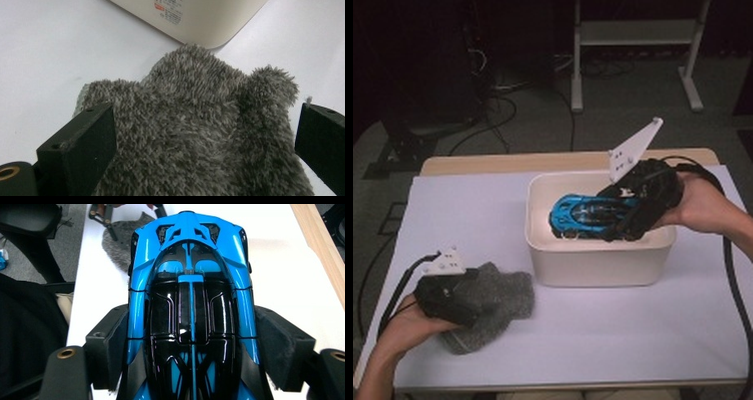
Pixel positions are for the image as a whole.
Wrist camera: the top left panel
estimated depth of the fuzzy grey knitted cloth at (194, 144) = 11.9cm.
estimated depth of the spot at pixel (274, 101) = 12.0cm.
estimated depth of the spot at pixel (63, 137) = 6.8cm.
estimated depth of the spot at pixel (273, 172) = 10.1cm.
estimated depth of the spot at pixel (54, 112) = 16.8cm.
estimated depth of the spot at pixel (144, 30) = 21.8cm.
